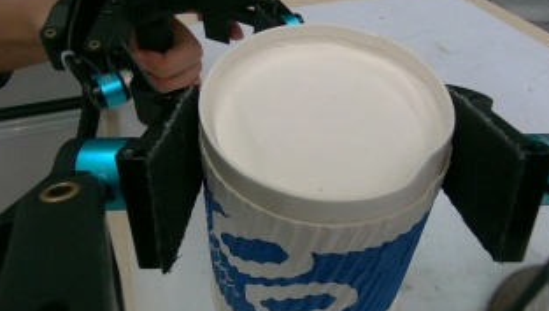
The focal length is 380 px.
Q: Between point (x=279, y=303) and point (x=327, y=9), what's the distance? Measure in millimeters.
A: 513 millimeters.
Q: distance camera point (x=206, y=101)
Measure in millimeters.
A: 88 millimeters.
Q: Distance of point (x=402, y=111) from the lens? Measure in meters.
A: 0.091 meters.
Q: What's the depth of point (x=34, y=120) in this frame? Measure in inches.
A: 55.6 inches.
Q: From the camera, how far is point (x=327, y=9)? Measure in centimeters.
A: 53.8 centimeters.
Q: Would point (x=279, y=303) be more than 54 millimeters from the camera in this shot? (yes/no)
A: Yes.
